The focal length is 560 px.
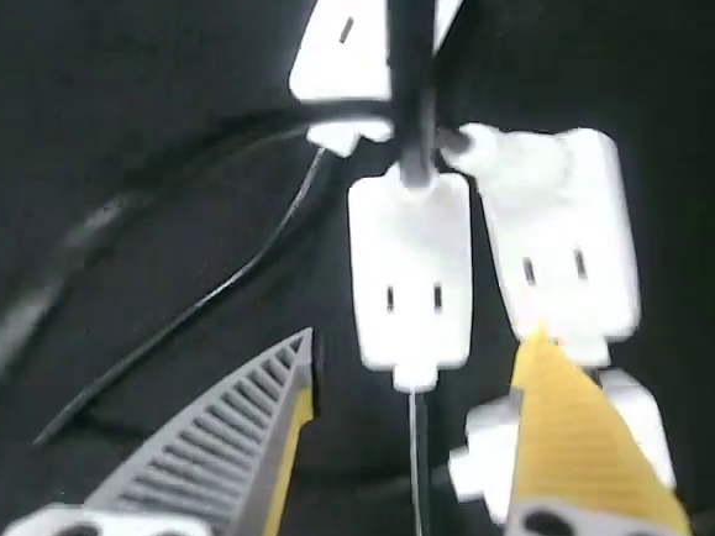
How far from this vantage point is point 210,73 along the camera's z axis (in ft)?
0.516

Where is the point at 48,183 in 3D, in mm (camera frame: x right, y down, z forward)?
(-92, -25, 167)

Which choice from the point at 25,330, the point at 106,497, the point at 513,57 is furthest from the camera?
the point at 25,330

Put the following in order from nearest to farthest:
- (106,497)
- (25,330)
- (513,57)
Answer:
(106,497)
(513,57)
(25,330)

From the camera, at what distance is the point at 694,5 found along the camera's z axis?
14.7cm

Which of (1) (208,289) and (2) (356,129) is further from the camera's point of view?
(1) (208,289)

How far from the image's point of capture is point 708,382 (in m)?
0.169

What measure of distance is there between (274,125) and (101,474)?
127mm

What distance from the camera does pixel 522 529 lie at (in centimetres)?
7.3

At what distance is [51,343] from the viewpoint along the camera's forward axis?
6.98 inches

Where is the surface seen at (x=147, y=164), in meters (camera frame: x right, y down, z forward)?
(-0.062, -0.030, 0.164)

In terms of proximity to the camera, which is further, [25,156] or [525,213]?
[25,156]

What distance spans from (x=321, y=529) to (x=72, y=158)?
0.459 feet

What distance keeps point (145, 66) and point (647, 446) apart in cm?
17.2

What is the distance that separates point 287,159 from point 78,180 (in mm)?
63

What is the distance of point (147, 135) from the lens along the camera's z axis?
0.162m

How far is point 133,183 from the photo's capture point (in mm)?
165

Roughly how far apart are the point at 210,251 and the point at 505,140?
9.1 centimetres

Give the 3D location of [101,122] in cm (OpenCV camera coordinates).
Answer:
(-7.4, -4.2, 16.2)

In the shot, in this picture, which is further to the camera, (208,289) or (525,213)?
(208,289)

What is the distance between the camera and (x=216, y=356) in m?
0.175

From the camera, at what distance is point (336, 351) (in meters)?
0.173

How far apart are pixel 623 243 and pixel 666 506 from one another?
0.070m
